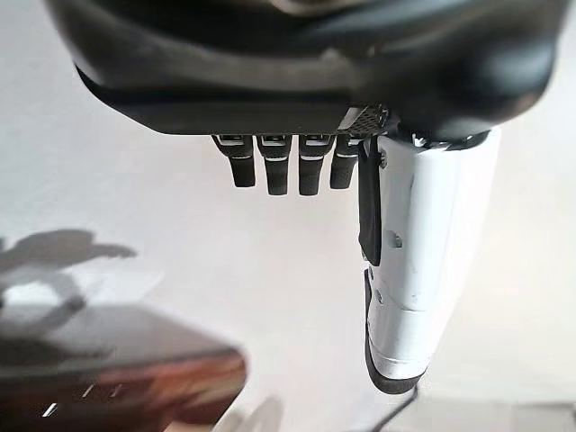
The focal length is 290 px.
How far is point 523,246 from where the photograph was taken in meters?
0.816

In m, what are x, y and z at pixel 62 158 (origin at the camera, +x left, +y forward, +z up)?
(0.279, 0.348, 0.063)

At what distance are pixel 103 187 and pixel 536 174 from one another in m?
0.999

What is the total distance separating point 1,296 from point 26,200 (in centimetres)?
10.1

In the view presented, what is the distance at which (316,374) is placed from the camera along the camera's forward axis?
594mm

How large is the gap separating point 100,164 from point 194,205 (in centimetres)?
13.8

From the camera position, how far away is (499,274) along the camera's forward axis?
0.836m

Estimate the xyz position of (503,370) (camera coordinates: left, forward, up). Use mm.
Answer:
(-618, 864, -473)

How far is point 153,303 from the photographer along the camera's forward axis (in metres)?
0.391

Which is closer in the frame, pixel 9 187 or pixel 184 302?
pixel 9 187

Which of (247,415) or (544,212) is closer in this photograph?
(247,415)

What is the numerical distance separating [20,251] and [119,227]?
9.8 cm

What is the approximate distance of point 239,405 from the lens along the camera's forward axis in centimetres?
46.1

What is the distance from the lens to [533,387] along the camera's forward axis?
857mm

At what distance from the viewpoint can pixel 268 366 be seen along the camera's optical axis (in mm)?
514

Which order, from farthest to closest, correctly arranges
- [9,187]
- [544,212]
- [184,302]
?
[544,212], [184,302], [9,187]

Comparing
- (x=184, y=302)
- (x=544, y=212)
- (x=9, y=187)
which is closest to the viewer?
(x=9, y=187)

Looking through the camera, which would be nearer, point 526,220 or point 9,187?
point 9,187

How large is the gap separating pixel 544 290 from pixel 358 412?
0.625 metres

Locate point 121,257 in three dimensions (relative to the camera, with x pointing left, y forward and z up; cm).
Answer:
(22.4, 37.4, -5.9)

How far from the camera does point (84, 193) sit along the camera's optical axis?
358mm

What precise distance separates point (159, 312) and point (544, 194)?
968 millimetres

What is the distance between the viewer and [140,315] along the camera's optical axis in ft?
1.239
